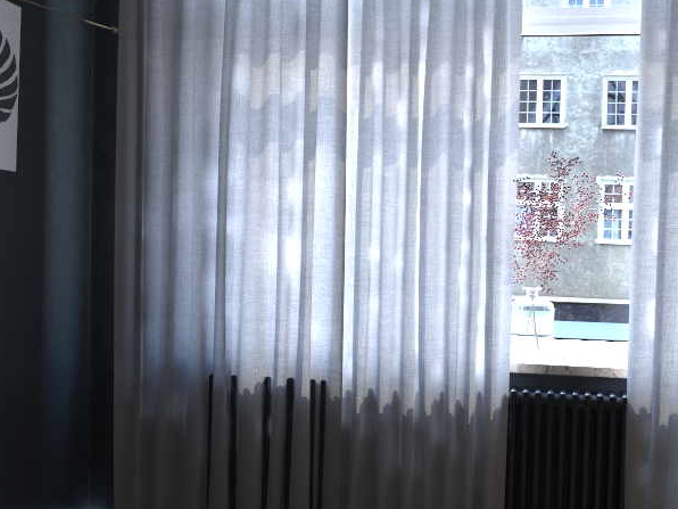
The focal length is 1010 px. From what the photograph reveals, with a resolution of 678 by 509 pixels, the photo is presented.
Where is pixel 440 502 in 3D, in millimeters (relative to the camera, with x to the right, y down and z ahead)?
(393, 957, 3876)

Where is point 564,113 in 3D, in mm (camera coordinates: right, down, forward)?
(925, -577, 4116)

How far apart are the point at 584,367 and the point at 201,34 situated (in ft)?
6.50

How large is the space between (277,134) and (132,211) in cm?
67

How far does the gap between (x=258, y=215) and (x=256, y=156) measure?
0.23 m

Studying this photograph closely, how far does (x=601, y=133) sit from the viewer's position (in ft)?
13.4

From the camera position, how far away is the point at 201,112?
13.2 ft

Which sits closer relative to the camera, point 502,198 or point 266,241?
point 502,198

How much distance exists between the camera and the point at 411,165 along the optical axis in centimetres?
382

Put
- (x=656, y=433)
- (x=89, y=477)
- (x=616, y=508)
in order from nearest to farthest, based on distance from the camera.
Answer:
(x=656, y=433) < (x=616, y=508) < (x=89, y=477)

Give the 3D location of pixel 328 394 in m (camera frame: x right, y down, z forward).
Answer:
(-0.04, 0.55, 3.96)

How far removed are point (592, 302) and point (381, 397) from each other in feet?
3.20

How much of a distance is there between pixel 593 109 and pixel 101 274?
217cm

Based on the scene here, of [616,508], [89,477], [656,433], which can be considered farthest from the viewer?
[89,477]

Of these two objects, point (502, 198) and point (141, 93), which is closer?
point (502, 198)

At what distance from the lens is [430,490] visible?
3.84 metres

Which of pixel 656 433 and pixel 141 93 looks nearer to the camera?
pixel 656 433

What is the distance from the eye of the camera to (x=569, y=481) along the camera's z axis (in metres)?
3.79

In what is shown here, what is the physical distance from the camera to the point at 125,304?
4.12 metres

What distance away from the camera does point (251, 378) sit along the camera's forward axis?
13.1 ft

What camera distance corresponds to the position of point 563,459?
3.79 m

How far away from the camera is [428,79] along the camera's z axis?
12.5 ft

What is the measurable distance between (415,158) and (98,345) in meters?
1.61
